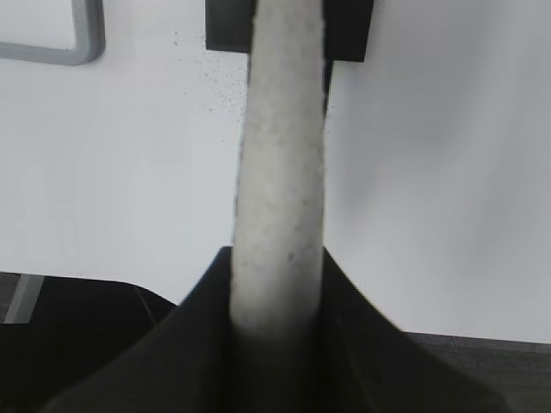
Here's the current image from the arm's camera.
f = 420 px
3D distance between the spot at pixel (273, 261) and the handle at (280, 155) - 0.02 metres
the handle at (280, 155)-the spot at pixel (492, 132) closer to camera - the handle at (280, 155)
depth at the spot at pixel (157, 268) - 0.29 metres
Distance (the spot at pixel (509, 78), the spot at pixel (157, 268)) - 0.24 metres
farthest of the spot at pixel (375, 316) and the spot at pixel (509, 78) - the spot at pixel (509, 78)
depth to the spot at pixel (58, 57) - 0.21 metres
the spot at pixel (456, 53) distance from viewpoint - 0.21 metres
